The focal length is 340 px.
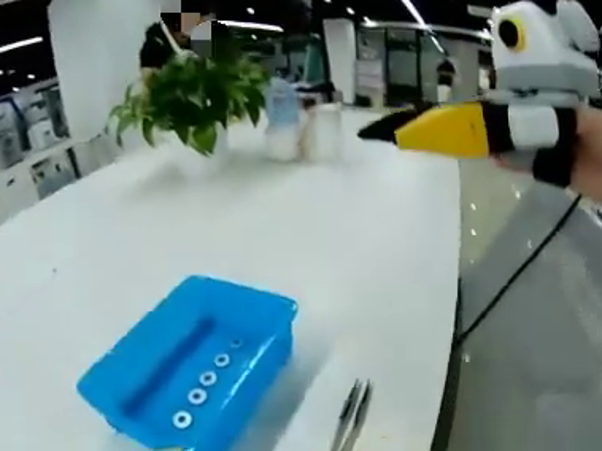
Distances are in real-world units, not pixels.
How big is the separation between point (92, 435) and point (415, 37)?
646.7 cm

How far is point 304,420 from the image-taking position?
23.1 cm

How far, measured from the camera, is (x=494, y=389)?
242 millimetres

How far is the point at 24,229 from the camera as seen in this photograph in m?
0.653

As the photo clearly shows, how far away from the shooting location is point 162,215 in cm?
60.9

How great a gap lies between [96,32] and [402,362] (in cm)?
336.3

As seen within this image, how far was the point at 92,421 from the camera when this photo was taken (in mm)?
216

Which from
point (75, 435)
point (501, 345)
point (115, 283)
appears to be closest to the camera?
point (75, 435)

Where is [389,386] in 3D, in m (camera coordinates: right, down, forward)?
(0.079, 0.135, 0.256)

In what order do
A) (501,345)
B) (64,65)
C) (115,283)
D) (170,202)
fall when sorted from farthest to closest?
(64,65), (170,202), (115,283), (501,345)

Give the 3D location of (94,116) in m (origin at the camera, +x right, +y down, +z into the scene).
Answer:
(-1.963, -1.178, 2.730)

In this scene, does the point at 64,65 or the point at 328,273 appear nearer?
the point at 328,273

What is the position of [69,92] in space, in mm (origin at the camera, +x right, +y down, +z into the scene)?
(-2367, -1564, 2747)

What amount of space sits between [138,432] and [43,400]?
6.73 inches

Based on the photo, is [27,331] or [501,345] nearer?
[501,345]

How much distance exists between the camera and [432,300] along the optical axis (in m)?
0.356

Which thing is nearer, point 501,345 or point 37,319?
point 501,345

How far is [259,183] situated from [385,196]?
26.5cm

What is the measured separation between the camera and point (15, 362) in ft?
0.881

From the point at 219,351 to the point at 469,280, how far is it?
1.042 feet

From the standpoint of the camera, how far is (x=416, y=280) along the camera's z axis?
1.284ft

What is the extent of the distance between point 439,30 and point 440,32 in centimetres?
3.9

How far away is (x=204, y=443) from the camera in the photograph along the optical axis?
0.171 meters
